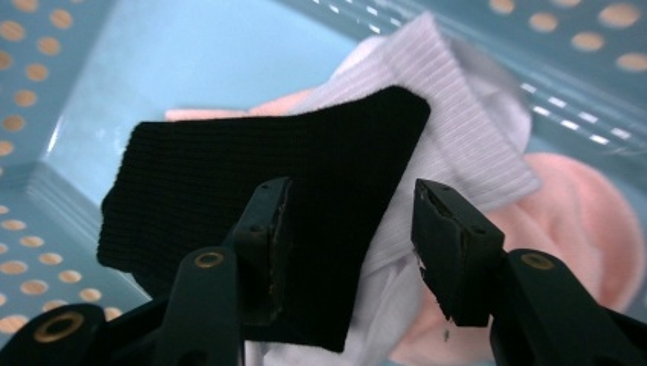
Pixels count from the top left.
**Is the blue basket at pixel (x=69, y=153) more in the foreground than the pink sock at pixel (x=580, y=221)? Format: JSON**
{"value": false}

**Could you estimate how much farther the white ribbed sock at pixel (x=466, y=130) is from the camera than the surface at (x=441, y=252)? Report lengths in cm. Format: JSON**
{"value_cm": 3.2}

**Which of the black sock at pixel (x=208, y=182) and the surface at (x=511, y=346) is at the greater distance from the camera? Format: JSON**
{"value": "black sock at pixel (x=208, y=182)"}

**What's the camera's distance to the surface at (x=379, y=58)? Report lengths in cm. Format: JSON**
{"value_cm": 12.0}

**how far the blue basket at pixel (x=69, y=153) from the pink sock at pixel (x=580, y=221)
Report lengths in cm. Format: JSON**
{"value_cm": 24.6}

